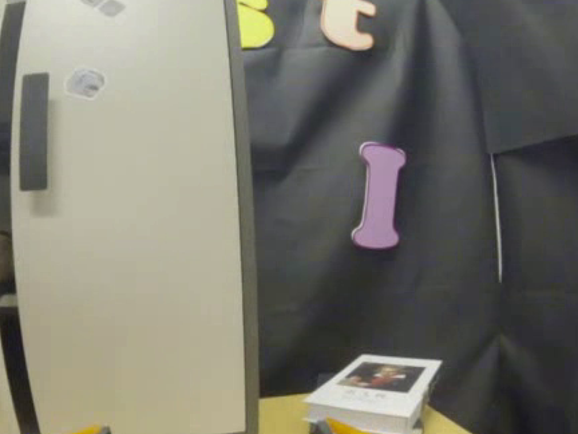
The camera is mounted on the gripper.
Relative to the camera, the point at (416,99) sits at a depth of 1102 millimetres.
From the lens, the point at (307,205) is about 1019 millimetres away.
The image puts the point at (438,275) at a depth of 1052 millimetres.
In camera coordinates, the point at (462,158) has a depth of 1078 millimetres.
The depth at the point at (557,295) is 858 millimetres.
